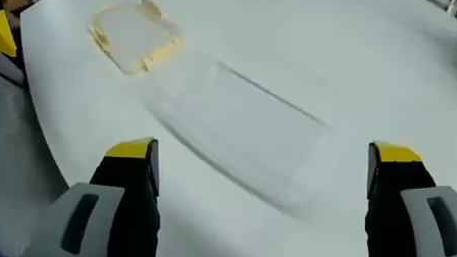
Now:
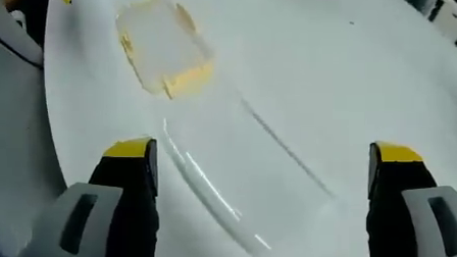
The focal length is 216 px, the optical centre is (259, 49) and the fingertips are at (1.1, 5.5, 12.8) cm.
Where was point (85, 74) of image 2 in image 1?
[66, 76]
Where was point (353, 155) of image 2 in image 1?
[337, 90]
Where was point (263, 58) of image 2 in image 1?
[229, 26]
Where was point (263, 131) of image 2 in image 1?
[244, 82]
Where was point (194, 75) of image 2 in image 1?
[168, 50]
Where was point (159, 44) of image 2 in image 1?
[131, 34]
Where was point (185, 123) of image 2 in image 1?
[166, 90]
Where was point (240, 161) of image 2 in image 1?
[228, 112]
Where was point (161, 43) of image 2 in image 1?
[133, 33]
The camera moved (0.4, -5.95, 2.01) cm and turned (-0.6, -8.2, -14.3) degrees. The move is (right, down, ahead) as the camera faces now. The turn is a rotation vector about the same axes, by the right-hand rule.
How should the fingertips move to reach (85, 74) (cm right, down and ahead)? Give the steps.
Same point in image 1: (66, 76)
Lens distortion: too large to triangulate
Depth by eye ≈ 21.7 cm
Right of the camera ≈ -23.1 cm
Down from the camera ≈ 3.4 cm
Offset = (right, down, depth) − fingertips = (-23.1, 3.4, 21.7) − (1.1, 5.5, 12.8) = (-24.2, -2.1, 8.9) cm
Between the fingers? no
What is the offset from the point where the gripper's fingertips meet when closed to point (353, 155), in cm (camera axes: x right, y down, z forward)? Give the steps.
Same point in image 1: (337, 90)
Lens distortion: too large to triangulate
Depth by eye ≈ 23.7 cm
Right of the camera ≈ 12.2 cm
Down from the camera ≈ 13.8 cm
Offset = (right, down, depth) − fingertips = (12.2, 13.8, 23.7) − (1.1, 5.5, 12.8) = (11.1, 8.3, 10.9) cm
Between the fingers? no
